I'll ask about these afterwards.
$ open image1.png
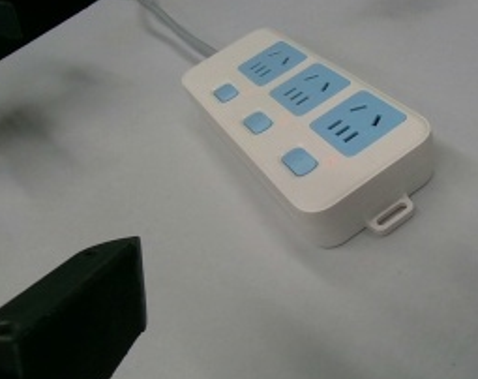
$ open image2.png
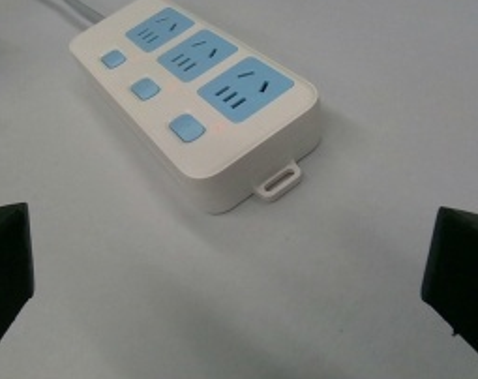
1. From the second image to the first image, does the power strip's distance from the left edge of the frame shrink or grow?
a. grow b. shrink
a.
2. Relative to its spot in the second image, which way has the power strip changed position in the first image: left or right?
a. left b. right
b.
